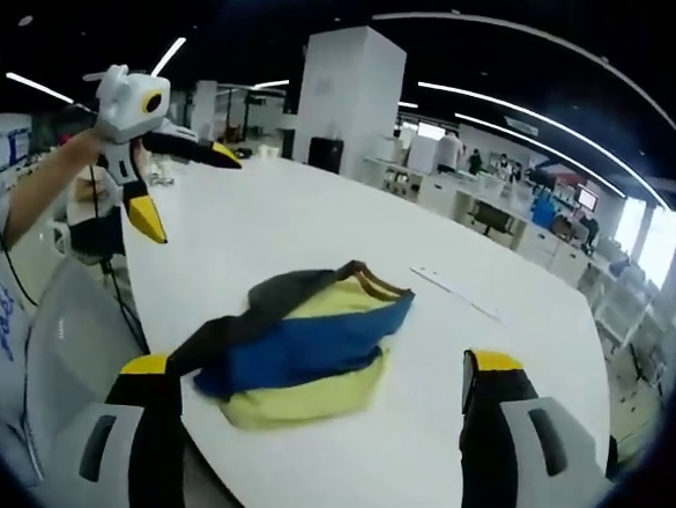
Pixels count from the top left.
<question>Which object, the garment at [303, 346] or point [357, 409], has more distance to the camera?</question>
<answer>garment at [303, 346]</answer>
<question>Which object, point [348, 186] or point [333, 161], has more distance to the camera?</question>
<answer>point [333, 161]</answer>
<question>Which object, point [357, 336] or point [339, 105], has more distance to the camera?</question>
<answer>point [339, 105]</answer>
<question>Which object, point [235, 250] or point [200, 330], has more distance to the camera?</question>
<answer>point [235, 250]</answer>
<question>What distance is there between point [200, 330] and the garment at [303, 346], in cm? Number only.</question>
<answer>15.3</answer>
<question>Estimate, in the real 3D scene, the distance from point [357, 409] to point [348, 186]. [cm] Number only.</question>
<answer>110.0</answer>
